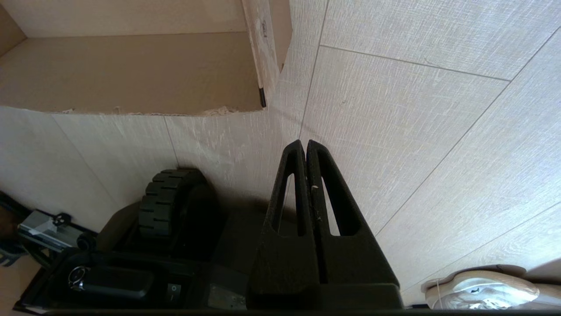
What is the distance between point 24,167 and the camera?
2.028 feet

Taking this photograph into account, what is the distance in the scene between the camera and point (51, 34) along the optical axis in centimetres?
34.2

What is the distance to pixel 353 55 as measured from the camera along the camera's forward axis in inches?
11.62

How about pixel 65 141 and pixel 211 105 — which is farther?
pixel 65 141

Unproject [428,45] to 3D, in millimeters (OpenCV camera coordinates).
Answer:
(142, -109, 273)

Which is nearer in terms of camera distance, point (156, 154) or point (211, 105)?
point (211, 105)

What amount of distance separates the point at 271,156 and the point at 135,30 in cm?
24.1

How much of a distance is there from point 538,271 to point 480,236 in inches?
7.58

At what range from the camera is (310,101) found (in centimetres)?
35.0

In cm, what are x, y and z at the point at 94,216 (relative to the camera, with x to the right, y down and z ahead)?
(-50.5, 15.6, 76.2)

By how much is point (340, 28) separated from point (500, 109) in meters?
0.201

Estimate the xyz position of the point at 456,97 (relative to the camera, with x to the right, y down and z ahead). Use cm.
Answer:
(19.1, -6.7, 30.9)

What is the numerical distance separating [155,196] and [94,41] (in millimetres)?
215

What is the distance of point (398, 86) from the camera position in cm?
31.2

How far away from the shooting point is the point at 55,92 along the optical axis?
0.274 metres

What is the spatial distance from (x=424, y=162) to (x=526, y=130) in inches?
4.49

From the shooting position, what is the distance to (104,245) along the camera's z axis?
1.493ft

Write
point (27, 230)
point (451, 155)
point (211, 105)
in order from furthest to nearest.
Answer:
point (27, 230)
point (451, 155)
point (211, 105)

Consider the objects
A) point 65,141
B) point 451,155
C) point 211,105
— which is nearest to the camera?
point 211,105

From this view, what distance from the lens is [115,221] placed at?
1.746 feet

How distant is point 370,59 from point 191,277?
0.329 metres

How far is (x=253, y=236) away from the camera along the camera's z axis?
17.82 inches
